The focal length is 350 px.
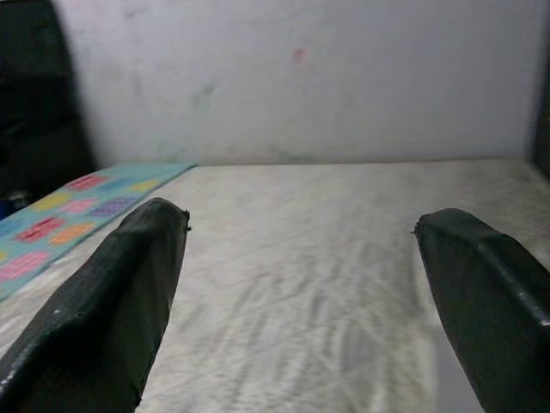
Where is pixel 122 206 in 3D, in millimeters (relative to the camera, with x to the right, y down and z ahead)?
(-529, 8, 1213)

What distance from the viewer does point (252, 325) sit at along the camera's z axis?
619 millimetres

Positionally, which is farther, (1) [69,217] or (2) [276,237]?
(1) [69,217]

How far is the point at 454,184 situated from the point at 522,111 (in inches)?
11.75

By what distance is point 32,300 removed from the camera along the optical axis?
0.804m

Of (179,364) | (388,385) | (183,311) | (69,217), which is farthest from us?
(69,217)

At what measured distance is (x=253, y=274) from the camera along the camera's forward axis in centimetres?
75.0

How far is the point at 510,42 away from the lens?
93.8 centimetres

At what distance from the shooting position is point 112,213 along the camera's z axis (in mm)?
1174

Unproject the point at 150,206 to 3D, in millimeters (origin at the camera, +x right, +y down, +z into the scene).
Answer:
(-32, 1, 90)

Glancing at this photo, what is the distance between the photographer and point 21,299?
2.676 feet

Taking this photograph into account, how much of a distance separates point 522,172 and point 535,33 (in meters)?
0.357

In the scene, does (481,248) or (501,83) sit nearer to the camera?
(481,248)

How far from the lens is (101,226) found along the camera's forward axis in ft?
3.613

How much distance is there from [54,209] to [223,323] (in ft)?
3.272

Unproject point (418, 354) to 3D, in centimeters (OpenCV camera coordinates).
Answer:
(20.5, 21.3, 49.8)

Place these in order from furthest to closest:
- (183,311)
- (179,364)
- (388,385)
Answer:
(183,311)
(179,364)
(388,385)

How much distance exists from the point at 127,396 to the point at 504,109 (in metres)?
1.208

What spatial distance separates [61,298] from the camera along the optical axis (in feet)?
0.192

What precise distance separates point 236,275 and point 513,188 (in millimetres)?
730

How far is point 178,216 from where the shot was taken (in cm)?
9.6

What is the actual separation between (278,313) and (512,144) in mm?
891

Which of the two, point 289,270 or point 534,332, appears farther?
point 289,270
